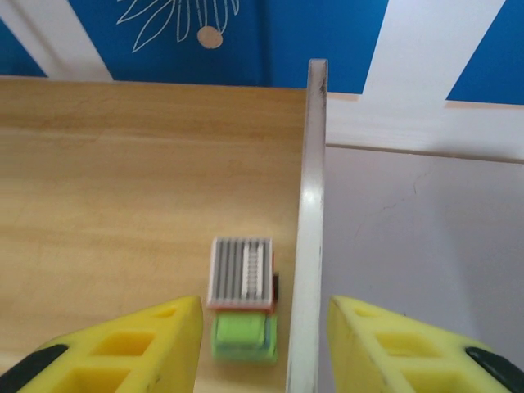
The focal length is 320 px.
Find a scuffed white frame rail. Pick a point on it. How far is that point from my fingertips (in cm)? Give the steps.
Where the fingertips would meet: pixel (265, 311), depth ≈ 9.4 cm
Scuffed white frame rail: pixel (303, 360), depth ≈ 12.6 cm
Ahead = object depth - fingertip depth = 12.6 - 9.4 = 3.2 cm
Right of the fingertips ≈ 1.6 cm
Down from the fingertips ≈ 3.1 cm
Total distance = √(ahead² + right² + down²) = √(3.2² + 1.6² + 3.1²) = 4.7 cm
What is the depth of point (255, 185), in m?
0.194
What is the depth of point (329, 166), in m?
0.593
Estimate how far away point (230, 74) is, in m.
0.502
